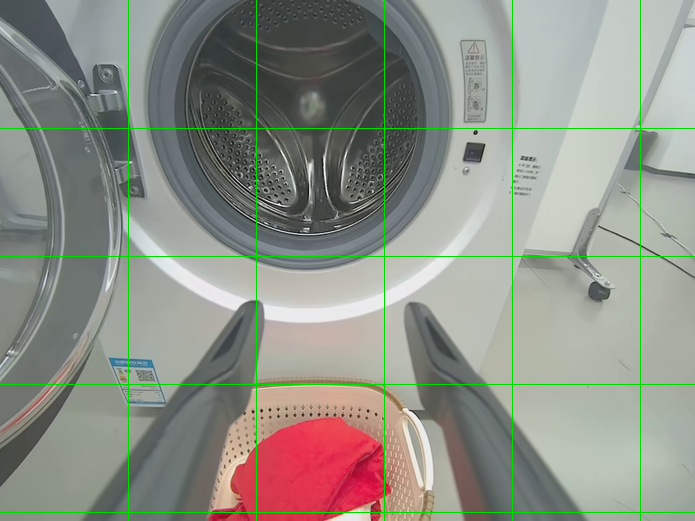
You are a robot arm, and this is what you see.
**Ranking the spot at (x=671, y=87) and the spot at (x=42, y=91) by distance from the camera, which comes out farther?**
the spot at (x=671, y=87)

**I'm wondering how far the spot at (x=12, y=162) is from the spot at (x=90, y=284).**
9.5 centimetres

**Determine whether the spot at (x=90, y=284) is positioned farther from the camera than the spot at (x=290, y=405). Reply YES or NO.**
NO

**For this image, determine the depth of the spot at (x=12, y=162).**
22.5 centimetres

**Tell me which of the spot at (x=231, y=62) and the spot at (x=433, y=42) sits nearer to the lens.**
the spot at (x=433, y=42)

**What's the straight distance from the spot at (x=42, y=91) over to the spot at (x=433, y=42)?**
32.0 centimetres

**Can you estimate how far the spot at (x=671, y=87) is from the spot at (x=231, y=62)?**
302.1 centimetres

